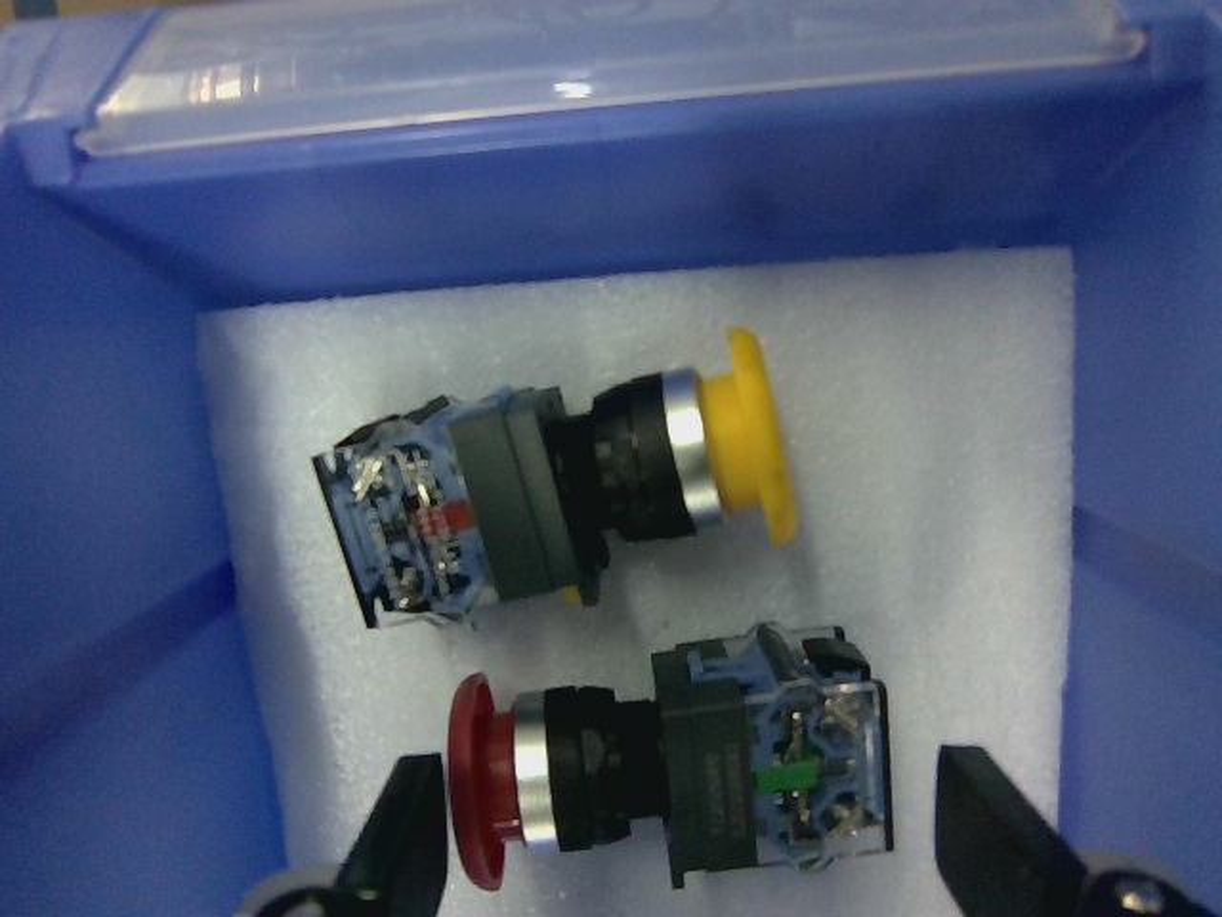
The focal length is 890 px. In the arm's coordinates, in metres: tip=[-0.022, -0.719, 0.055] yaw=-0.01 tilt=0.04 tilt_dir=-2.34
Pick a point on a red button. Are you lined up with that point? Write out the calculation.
Red button: at (669, 784)
Going straight down, the gripper lands at: (684, 779)
Error right in the picture ~ -0.003 m
Error up in the picture ~ 0.000 m
Picture right, in the arm's axes = (cos(yaw), sin(yaw)) = (cos(-0.01), sin(-0.01)) = (1.000, -0.010)
Picture up, in the arm's axes = (-sin(yaw), cos(yaw)) = (0.010, 1.000)
Move = error right * picture right + error up * picture up = -0.003 * (1.000, -0.010) + 0.000 * (0.010, 1.000) = (-0.003, 0.000) m
Goal = tip + move = (-0.022, -0.719) + (-0.003, 0.000) = (-0.025, -0.719) m
Distance to move = sqrt((-0.003)**2 + 0.000**2) = 0.003 m
Lined up (within 0.02 m)? 0.003 < 0.02, so yes
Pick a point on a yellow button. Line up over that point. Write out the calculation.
Yellow button: at (556, 497)
Going straight down, the gripper lands at: (684, 779)
Error right in the picture ~ -0.021 m
Error up in the picture ~ 0.053 m
Picture right, in the arm's axes = (cos(yaw), sin(yaw)) = (cos(-0.01), sin(-0.01)) = (1.000, -0.010)
Picture up, in the arm's axes = (-sin(yaw), cos(yaw)) = (0.010, 1.000)
Move = error right * picture right + error up * picture up = -0.021 * (1.000, -0.010) + 0.053 * (0.010, 1.000) = (-0.020, 0.053) m
Goal = tip + move = (-0.022, -0.719) + (-0.020, 0.053) = (-0.042, -0.666) m
Distance to move = sqrt((-0.020)**2 + 0.053**2) = 0.057 m
Lined up before moving (within 0.02 m)? 0.057 >= 0.02, so no
